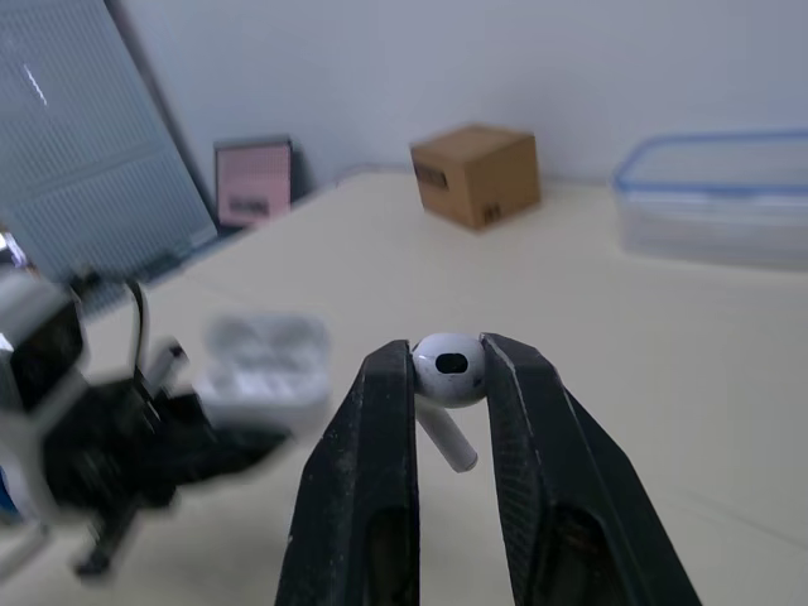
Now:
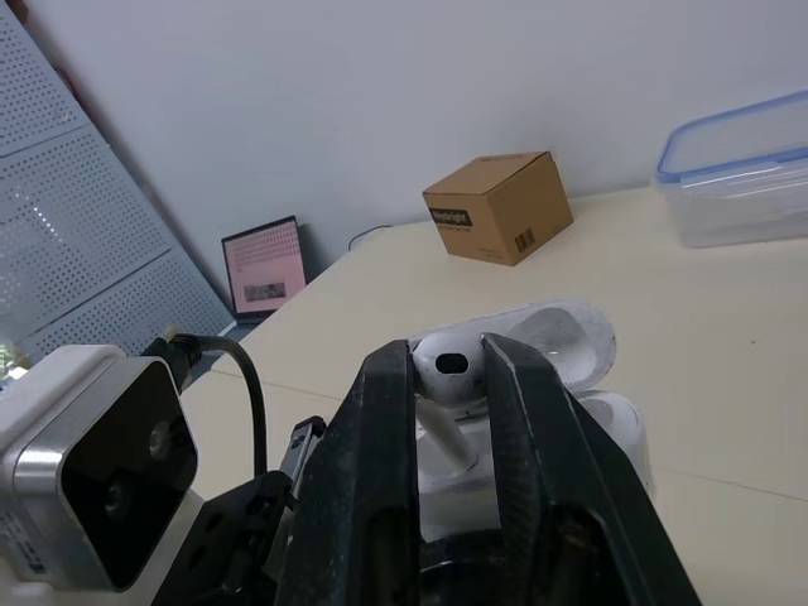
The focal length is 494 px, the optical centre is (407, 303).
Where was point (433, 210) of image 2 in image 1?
[417, 165]
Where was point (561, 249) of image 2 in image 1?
[522, 229]
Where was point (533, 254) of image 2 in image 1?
[496, 228]
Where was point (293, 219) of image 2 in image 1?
[288, 142]
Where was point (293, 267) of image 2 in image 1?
[280, 186]
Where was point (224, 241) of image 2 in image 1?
[217, 150]
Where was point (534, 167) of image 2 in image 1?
[515, 146]
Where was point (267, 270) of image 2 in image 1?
[253, 185]
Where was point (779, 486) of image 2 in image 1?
hidden
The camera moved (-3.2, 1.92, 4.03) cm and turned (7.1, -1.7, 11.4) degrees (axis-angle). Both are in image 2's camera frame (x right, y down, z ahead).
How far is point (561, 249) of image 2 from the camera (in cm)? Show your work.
In image 1: (522, 229)
Lens distortion: small
Without the rotation = (522, 229) rotated by (-7.1, 1.7, -11.4) degrees = (525, 268)
Parallax in x = 525 − 561 = -36 px
Pixels from centre = 525 − 407 = 118 px
Depth = (focal length × move right − pixels from centre × move ahead) ÷ parallax = (494 × (-3.2) − 118 × 4.03) ÷ (-36) = (-1580.8 − 475.54) ÷ (-36) = -2056.34 ÷ (-36) = 57.1 cm
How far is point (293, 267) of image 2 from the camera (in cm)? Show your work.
In image 1: (280, 186)
Lens distortion: small
Without the rotation = (280, 186) rotated by (-7.1, 1.7, -11.4) degrees = (284, 274)
Parallax in x = 284 − 293 = -9 px, too small to triangulate
Depth by eye ≈ 107.2 cm
